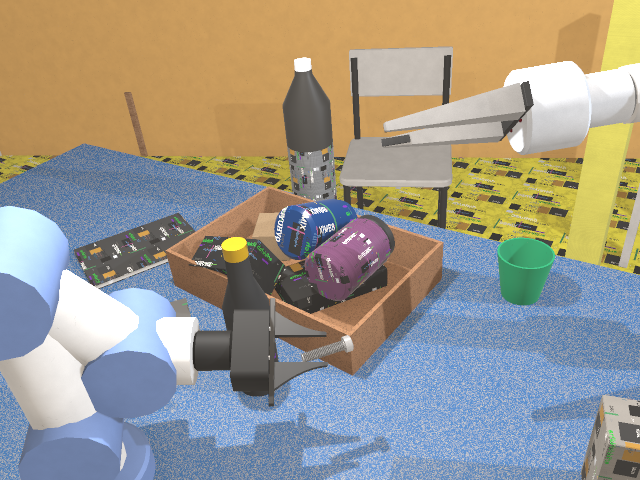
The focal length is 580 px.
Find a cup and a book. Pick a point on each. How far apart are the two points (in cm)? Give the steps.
Cup: pixel (523, 279), depth ≈ 86.0 cm
Book: pixel (131, 250), depth ≈ 109.8 cm
Offset in the image plane ≈ 66.4 cm
Depth offset = 109.8 − 86.0 = 23.8 cm
Total distance = √(offset in the image plane² + depth offset²) = √(66.4² + 23.8²) = 70.5 cm
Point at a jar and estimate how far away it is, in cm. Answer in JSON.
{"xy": [310, 225], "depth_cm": 88.5}
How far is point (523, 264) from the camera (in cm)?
92.7
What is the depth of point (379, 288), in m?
0.954
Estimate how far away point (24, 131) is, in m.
3.794
